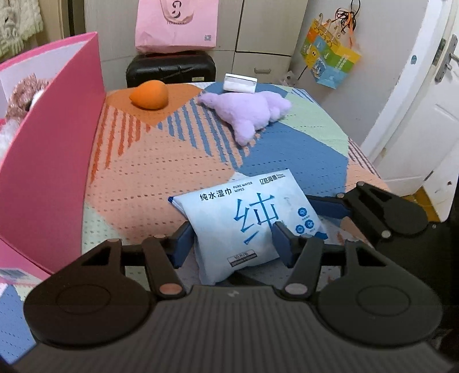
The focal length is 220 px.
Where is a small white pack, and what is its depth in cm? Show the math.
Position in the image: (239, 83)
Opposite edges: (223, 81), (256, 86)
Size in the image = sqrt((256 - 223)**2 + (86 - 81)**2) = 33 px
Real size ~ 4.2 cm
Depth = focal length * real size / size in the image = 220 * 4.2 / 33 = 28.0 cm
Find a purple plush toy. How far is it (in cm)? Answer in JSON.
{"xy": [249, 112], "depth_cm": 24.6}
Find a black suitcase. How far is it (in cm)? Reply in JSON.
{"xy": [171, 68], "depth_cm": 70.1}
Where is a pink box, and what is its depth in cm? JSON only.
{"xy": [48, 160], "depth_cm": 10.5}
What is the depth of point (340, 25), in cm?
61.2
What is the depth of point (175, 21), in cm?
63.1
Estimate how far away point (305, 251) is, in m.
0.09
